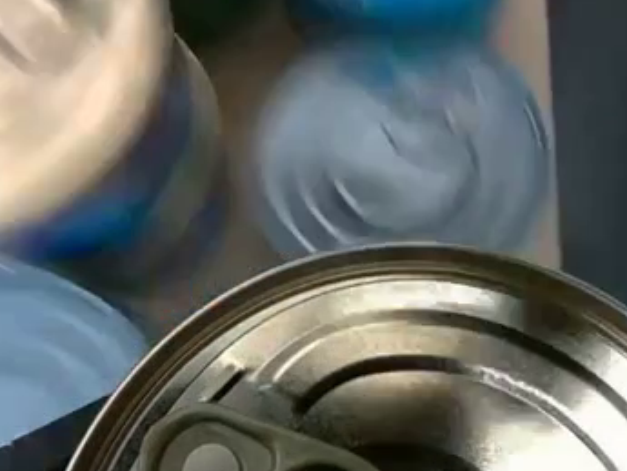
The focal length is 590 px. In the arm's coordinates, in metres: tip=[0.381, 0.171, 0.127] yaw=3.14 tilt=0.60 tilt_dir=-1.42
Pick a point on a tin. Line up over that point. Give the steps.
Tin: at (426, 451)
Going straight down, the gripper lands at: (393, 395)
Error right in the picture ≈ 0.004 m
Error up in the picture ≈ -0.009 m
Picture right, in the arm's axes = (cos(yaw), sin(yaw)) = (cos(3.14), sin(3.14)) = (-1.000, 0.002)
Picture up, in the arm's axes = (-sin(yaw), cos(yaw)) = (-0.002, -1.000)
Move = error right · picture right + error up · picture up = 0.004 · (-1.000, 0.002) + (-0.009) · (-0.002, -1.000) = (-0.004, 0.009) m
Target = tip + move = (0.381, 0.171) + (-0.004, 0.009) = (0.377, 0.180) m
Distance to move = √((-0.004)² + 0.009²) = 0.010 m
Lined up to begin with (within 0.02 m)? 0.010 < 0.02, so yes
